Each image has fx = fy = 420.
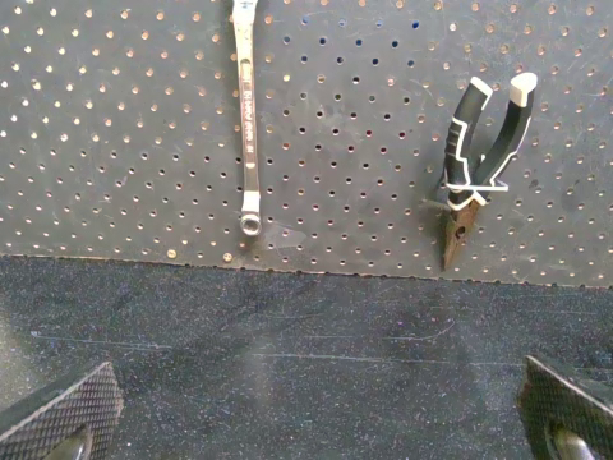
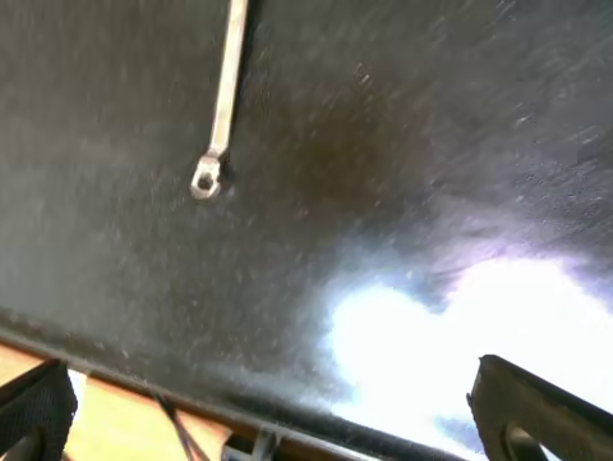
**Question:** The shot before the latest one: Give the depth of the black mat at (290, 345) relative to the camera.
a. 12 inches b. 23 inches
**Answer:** a.

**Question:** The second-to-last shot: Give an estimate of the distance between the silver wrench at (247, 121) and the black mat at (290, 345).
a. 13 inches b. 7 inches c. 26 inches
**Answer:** b.

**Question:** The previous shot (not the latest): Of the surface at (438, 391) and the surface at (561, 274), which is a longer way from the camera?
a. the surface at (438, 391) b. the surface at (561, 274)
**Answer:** b.

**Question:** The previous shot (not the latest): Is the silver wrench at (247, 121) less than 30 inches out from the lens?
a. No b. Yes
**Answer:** b.

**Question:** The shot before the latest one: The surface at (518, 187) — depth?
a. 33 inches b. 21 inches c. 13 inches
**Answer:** c.

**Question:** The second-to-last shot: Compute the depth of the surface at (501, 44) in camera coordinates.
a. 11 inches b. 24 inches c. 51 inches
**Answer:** a.

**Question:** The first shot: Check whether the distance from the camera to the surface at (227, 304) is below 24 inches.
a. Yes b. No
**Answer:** a.

